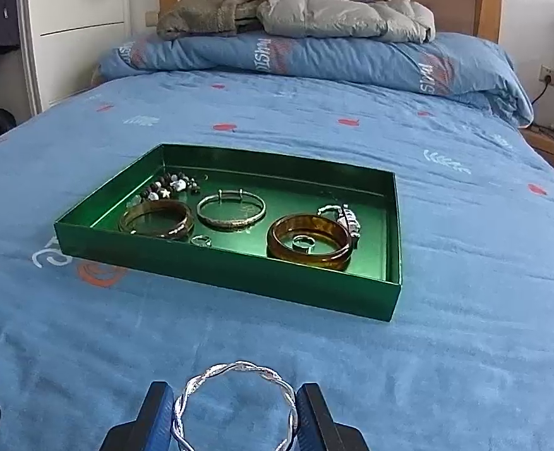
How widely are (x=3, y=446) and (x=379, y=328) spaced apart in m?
0.27

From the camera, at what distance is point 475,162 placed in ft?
2.15

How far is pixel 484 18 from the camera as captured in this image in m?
1.36

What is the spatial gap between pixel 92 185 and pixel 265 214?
0.23 metres

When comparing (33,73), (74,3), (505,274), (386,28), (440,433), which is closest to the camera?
(440,433)

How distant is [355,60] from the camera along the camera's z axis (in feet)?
3.90

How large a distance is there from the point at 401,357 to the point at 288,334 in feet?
0.26

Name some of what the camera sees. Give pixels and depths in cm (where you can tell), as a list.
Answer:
- green tray (228, 265): 28.8 cm
- twisted silver bangle (234, 420)

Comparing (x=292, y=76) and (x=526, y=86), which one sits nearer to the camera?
(x=292, y=76)

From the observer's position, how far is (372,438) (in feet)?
0.63

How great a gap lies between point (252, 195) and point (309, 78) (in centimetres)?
93.6

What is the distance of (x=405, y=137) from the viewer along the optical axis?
0.72 metres

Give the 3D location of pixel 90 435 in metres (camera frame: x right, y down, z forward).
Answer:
(-0.108, 0.119, 0.183)

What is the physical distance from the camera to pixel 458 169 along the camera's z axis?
60.1cm

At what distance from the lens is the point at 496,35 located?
1.38 metres

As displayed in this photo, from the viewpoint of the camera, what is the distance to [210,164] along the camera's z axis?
49.3 cm

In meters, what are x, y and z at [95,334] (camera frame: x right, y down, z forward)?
(-0.130, 0.076, 0.249)

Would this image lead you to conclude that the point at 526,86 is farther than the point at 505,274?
Yes
